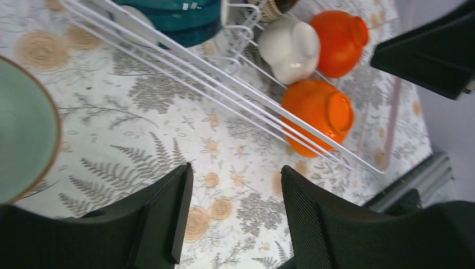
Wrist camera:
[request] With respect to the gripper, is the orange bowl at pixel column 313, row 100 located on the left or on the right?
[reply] Right!
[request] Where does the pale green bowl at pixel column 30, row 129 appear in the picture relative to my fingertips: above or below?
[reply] The pale green bowl at pixel column 30, row 129 appears above the fingertips in the picture.
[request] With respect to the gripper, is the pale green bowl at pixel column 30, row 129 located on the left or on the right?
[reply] Left!
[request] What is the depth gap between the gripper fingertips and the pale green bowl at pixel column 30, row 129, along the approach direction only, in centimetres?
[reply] 6.6 cm from the fingertips.
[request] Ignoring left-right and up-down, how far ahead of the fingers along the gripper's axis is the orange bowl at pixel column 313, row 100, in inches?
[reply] Around 6.2 in to go.
